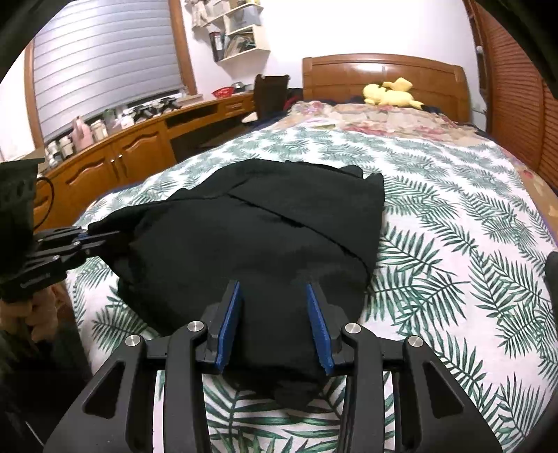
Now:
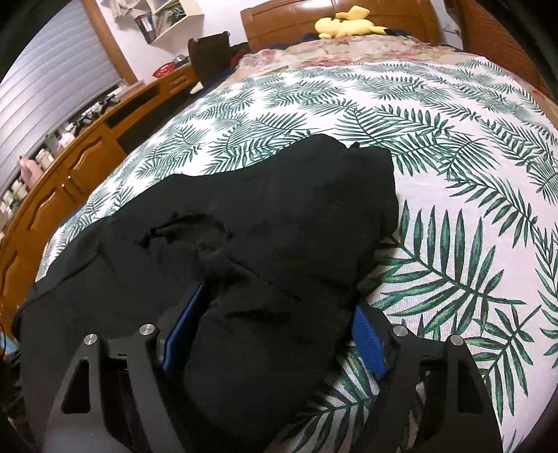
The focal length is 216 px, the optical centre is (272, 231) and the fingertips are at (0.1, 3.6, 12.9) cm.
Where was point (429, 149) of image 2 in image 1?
[416, 205]
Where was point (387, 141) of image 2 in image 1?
[393, 198]
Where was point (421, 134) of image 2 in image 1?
[415, 197]
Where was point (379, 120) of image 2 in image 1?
[392, 185]
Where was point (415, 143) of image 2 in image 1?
[409, 201]
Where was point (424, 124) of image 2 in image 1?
[420, 191]
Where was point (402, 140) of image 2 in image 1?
[402, 198]
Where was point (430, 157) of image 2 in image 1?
[415, 209]
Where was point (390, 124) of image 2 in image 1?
[398, 188]
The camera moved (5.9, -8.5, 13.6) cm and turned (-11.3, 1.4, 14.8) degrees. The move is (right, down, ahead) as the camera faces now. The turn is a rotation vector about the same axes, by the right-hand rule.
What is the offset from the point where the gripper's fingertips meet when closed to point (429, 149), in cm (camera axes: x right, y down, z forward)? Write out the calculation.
In image 1: (416, 205)
Lens distortion: large, but it has little effect on this depth
With the camera's turn undone = (416, 205) rotated by (11.3, -1.4, -14.8) degrees = (400, 124)
Shift in x = 400 - 429 = -29 px
Pixels from centre = 400 - 272 = 128 px
Depth = (focal length × move right - pixels from centre × move ahead) / shift = (216 × 5.9 - 128 × 13.6) / (-29) = (1274.4 - 1740.8) / (-29) = -466.4 / (-29) = 16.1 cm
Right of the camera ≈ 15.7 cm
Down from the camera ≈ -8.1 cm
From the fingertips = (right, down, depth) - fingertips = (15.7, -8.1, 16.1) - (0.1, 3.6, 12.9) = (15.6, -11.7, 3.2) cm
Would the fingertips close on that exact spot? no
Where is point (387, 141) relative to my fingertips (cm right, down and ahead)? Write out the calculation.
In image 1: (393, 198)
Lens distortion: too large to triangulate
Depth ≈ 19.3 cm
Right of the camera ≈ 12.3 cm
Down from the camera ≈ -9.6 cm
From the fingertips = (right, down, depth) - fingertips = (12.3, -9.6, 19.3) - (0.1, 3.6, 12.9) = (12.2, -13.2, 6.4) cm
Would the fingertips close on that exact spot? no
